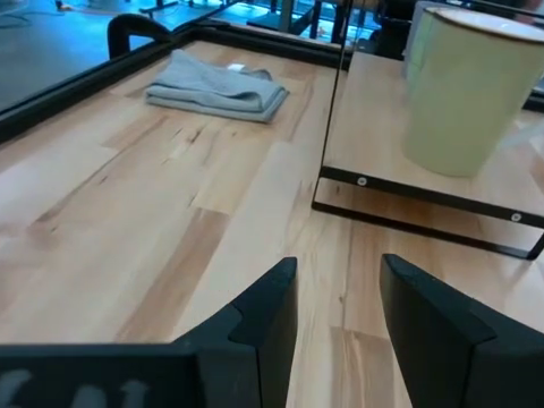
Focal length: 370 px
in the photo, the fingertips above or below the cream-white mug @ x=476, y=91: Below.
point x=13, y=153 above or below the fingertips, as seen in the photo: Above.
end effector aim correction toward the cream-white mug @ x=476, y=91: Right 12cm, then up 4cm.
